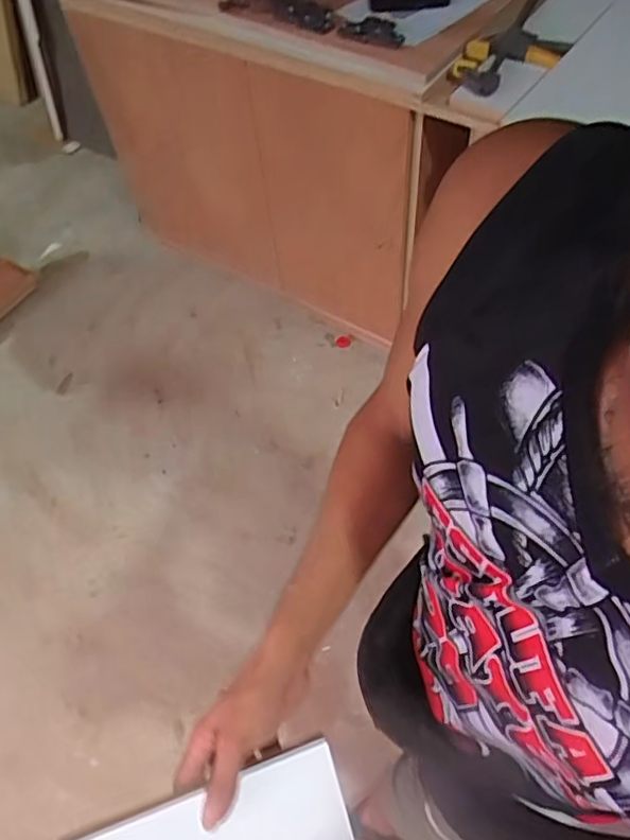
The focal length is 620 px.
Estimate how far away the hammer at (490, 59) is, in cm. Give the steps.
Opposite edges: (468, 90), (571, 43)
Physical size across the line of sight ≈ 21.5 cm
Size in pixels = sqrt((571 - 468)^2 + (90 - 43)^2) = 113 px
Distance = focal length * physical size / size in pixels = 620 * 21.5 / 113 = 118.0 cm
